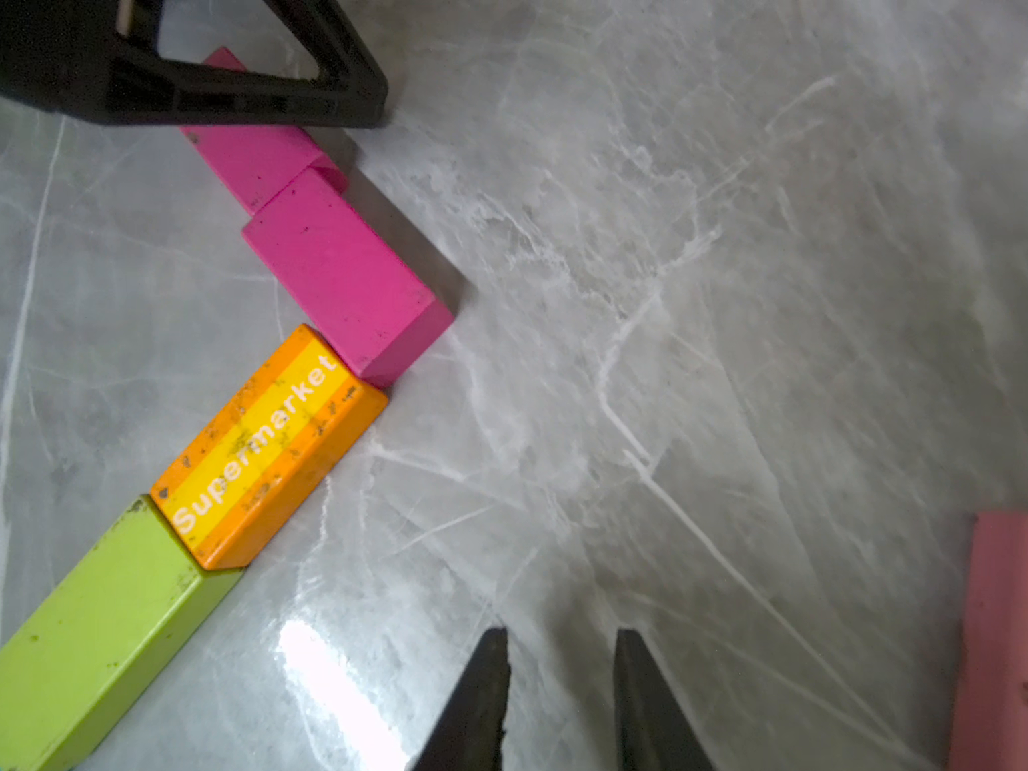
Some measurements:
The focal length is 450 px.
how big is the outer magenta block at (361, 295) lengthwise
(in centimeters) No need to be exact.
6 centimeters.
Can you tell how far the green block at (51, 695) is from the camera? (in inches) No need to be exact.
4 inches.
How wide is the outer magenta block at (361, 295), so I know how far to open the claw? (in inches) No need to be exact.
1 inch.
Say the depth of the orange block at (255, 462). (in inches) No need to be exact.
5 inches.
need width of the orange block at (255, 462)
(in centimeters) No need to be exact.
3 centimeters.
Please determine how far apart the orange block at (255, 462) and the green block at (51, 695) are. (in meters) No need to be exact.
0.07 meters.
